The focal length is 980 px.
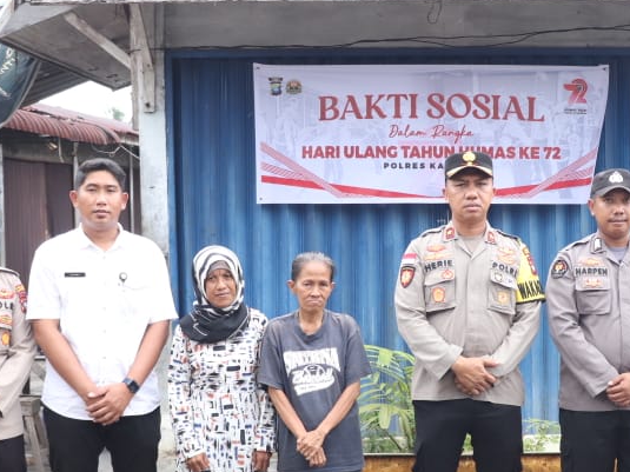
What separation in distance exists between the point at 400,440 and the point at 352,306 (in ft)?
3.18

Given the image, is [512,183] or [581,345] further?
[512,183]

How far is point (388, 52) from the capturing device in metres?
6.16

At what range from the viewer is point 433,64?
611 centimetres

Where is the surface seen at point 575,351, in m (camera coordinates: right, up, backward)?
(1.13, -0.50, -4.14)

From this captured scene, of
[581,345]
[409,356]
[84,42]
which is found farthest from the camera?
[84,42]

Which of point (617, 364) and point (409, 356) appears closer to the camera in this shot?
point (617, 364)

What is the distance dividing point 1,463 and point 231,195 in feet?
8.00

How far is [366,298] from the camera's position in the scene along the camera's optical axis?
6166mm

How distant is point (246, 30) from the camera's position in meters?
6.20

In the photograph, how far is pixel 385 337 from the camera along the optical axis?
6.18 m

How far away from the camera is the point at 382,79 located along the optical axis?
6.09m

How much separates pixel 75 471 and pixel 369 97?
2.96 m

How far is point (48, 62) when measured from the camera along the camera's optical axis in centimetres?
735

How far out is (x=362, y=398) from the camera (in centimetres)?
583

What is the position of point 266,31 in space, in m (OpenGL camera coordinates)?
(-0.28, 1.25, -6.20)

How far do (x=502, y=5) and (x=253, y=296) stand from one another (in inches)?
93.4

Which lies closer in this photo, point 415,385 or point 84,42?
point 415,385

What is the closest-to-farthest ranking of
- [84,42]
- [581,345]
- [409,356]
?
1. [581,345]
2. [409,356]
3. [84,42]

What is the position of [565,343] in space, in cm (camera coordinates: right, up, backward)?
(110, -47, -419)

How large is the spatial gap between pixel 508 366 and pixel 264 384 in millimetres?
1067

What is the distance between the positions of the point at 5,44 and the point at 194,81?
4.02 feet

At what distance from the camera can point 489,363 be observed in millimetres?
4145
